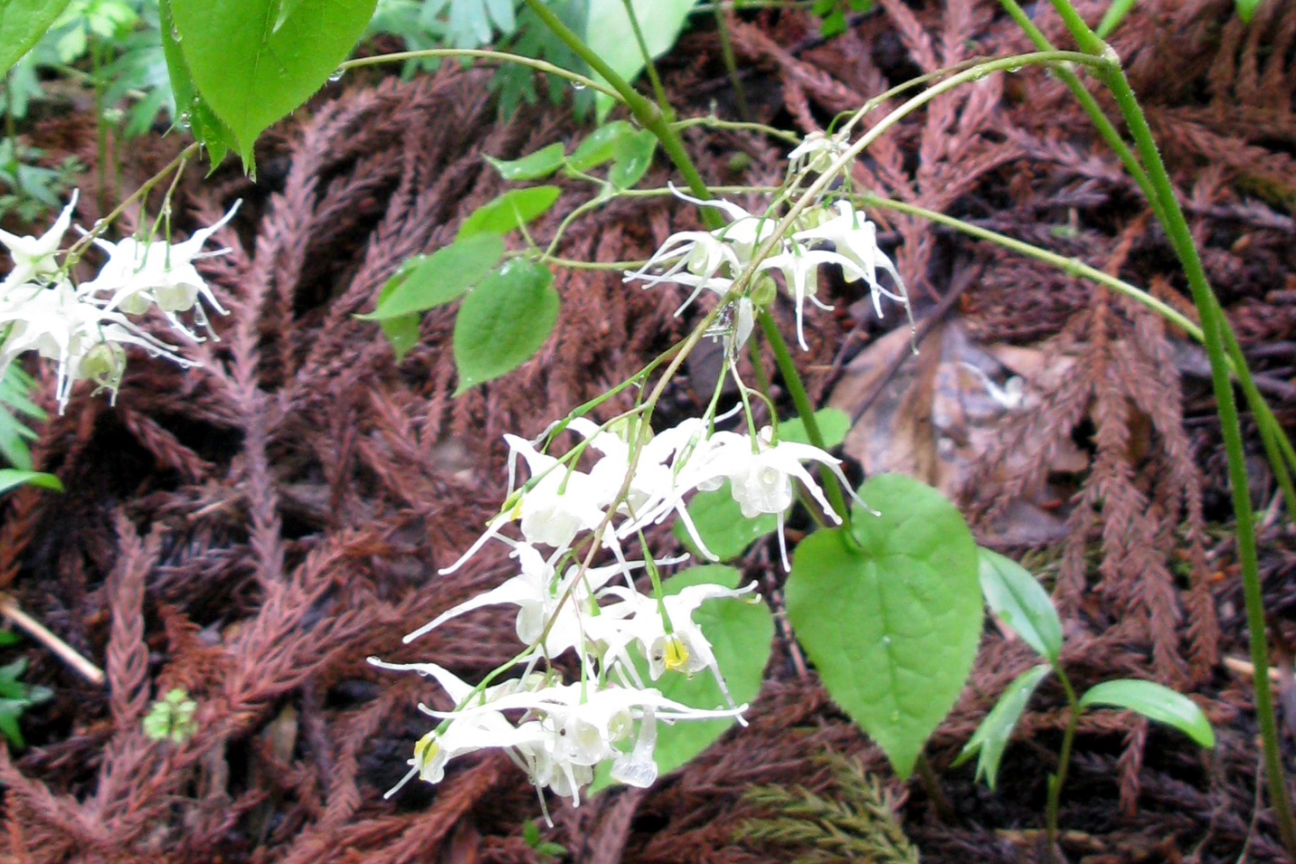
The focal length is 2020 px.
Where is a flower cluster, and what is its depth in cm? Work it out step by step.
Pixel: (606, 596)
Opposite edges: (434, 780), (706, 419)
Span in the image = sqrt((706 - 434)^2 + (780 - 419)^2) = 452 px
Actual span: about 9.3 cm
Depth = focal length * actual span / span in the image = 2020 * 9.3 / 452 = 41.6 cm
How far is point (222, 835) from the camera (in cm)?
66.7
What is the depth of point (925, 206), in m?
0.778
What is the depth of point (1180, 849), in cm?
63.5
